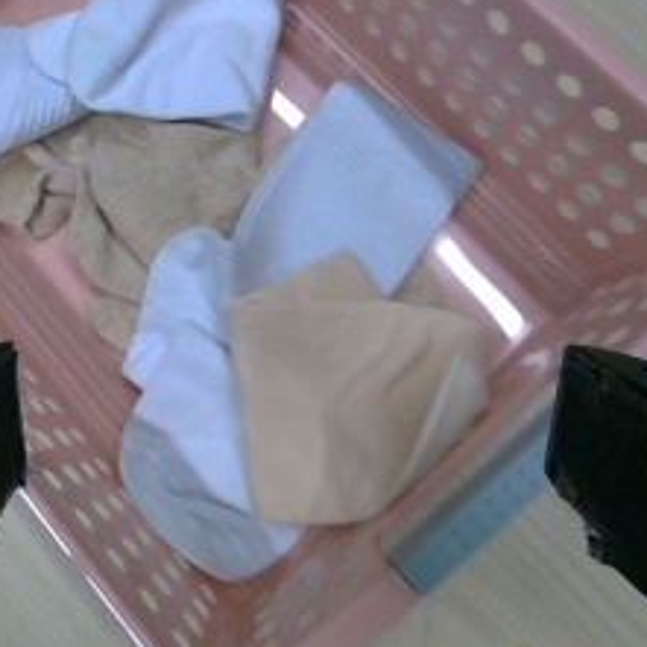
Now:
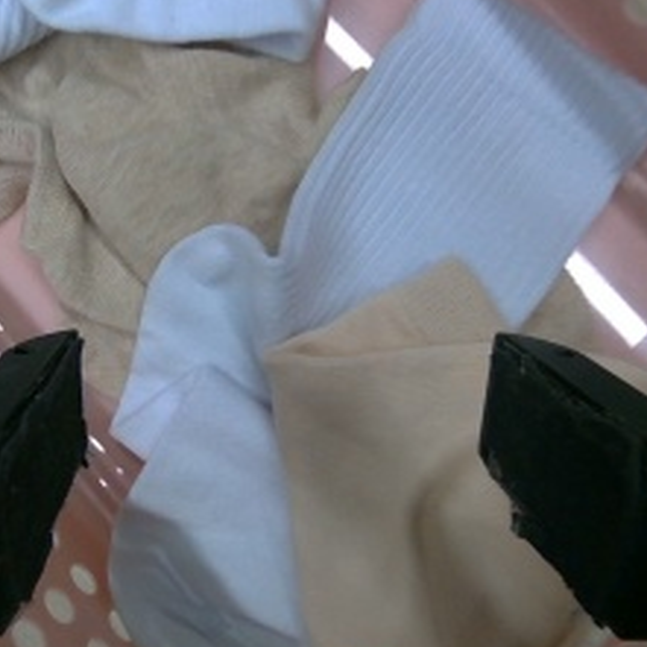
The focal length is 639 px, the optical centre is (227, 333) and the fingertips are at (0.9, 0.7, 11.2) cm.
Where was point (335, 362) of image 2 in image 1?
[270, 308]
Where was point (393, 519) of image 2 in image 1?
[310, 417]
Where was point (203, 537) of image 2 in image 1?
[184, 442]
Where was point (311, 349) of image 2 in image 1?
[254, 302]
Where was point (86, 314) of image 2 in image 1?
[107, 291]
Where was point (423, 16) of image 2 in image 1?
[325, 104]
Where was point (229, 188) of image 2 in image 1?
[203, 208]
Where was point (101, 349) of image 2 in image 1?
[115, 316]
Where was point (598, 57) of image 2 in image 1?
[435, 130]
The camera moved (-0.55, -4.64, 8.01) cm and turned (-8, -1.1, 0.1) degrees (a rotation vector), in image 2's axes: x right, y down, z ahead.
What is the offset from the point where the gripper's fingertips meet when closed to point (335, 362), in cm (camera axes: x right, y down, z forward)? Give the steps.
In image 1: (270, 308)
Lens distortion: small
With the camera's turn undone = (270, 308) rotated by (8, 1.1, -0.1) degrees = (283, 217)
Shift in y = 217 − 362 = -145 px
Pixels from centre = 217 − 333 = -116 px
Depth = (focal length × move down − pixels from centre × move ahead) / shift = (639 × (-4.64) − (-116) × 8.01) / (-145) = (-2964.96 − (-929.16)) / (-145) = -2035.8 / (-145) = 14.0 cm
Right of the camera = (x − centre x) × depth / focal length = (335 − 227) × 14.0 / 639 = 2.4 cm
Down from the camera = (y − centre y) × depth / focal length = (362 − 333) × 14.0 / 639 = 0.6 cm
From the fingertips = (right, down, depth) − fingertips = (2.4, 0.6, 14.0) − (0.9, 0.7, 11.2) = (1.5, -0.1, 2.8) cm
Between the fingers? no
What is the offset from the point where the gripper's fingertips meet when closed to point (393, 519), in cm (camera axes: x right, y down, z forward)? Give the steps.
In image 1: (310, 417)
Lens distortion: small
With the camera's turn undone = (310, 417) rotated by (8, 1.1, -0.1) degrees = (322, 327)
Shift in y = 327 − 519 = -192 px
Pixels from centre = 327 − 333 = -6 px
Depth = (focal length × move down − pixels from centre × move ahead) / shift = (639 × (-4.64) − (-6) × 8.01) / (-192) = (-2964.96 − (-48.06)) / (-192) = -2916.9 / (-192) = 15.2 cm
Right of the camera = (x − centre x) × depth / focal length = (393 − 227) × 15.2 / 639 = 3.9 cm
Down from the camera = (y − centre y) × depth / focal length = (519 − 333) × 15.2 / 639 = 4.4 cm
From the fingertips = (right, down, depth) − fingertips = (3.9, 4.4, 15.2) − (0.9, 0.7, 11.2) = (3.0, 3.7, 4.0) cm
Between the fingers? no
